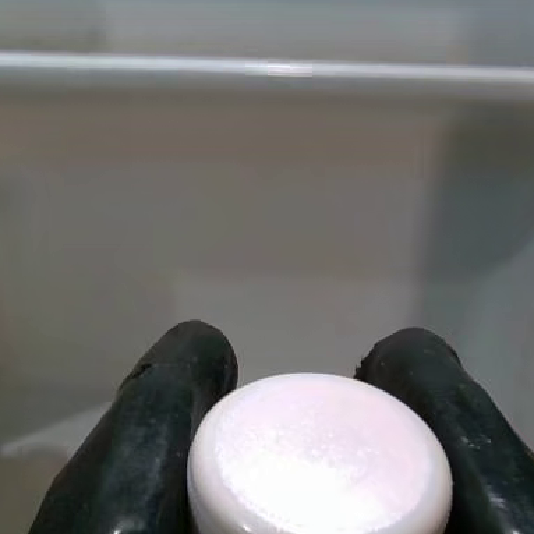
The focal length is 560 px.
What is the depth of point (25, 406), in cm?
35.8
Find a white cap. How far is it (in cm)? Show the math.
Pixel: (321, 484)
Edge pixels: (194, 518), (446, 518)
Apparent size = 446 − 194 = 252 px
Physical size ≈ 2.6 cm
Depth = focal length × physical size / apparent size = 560 × 2.6 / 252 = 5.8 cm
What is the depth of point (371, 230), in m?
0.321
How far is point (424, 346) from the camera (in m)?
0.084
